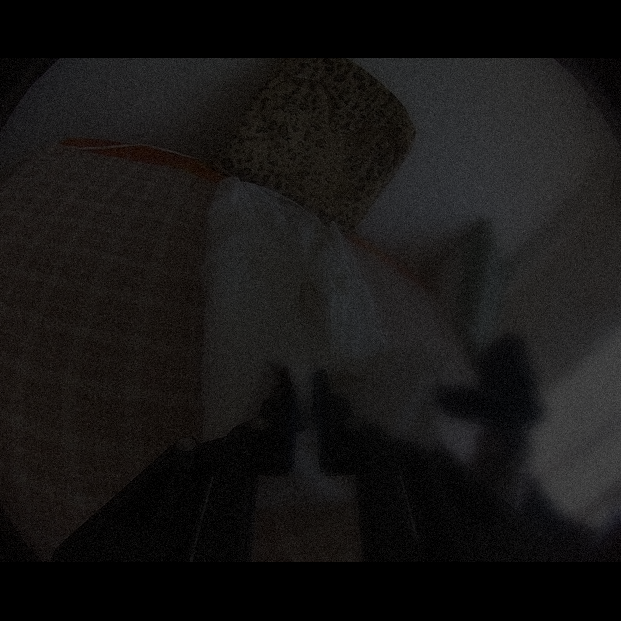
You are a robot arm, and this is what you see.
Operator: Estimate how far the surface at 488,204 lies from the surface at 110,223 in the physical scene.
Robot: Approx. 104.2 centimeters
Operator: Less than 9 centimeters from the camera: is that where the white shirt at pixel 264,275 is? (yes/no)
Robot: No
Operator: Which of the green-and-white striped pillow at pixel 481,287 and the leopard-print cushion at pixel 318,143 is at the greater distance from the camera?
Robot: The green-and-white striped pillow
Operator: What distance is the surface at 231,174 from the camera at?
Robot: Approx. 35.3 centimeters
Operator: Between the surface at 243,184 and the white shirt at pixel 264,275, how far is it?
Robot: Approx. 19.4 centimeters
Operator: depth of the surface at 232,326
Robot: Approx. 16.1 centimeters
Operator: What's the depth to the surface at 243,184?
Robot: Approx. 31.2 centimeters
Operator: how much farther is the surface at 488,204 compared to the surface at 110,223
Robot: Approx. 46.8 centimeters
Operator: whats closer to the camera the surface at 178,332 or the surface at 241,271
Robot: The surface at 178,332
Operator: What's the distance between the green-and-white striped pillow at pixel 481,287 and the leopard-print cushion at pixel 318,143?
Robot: Approx. 74.5 centimeters
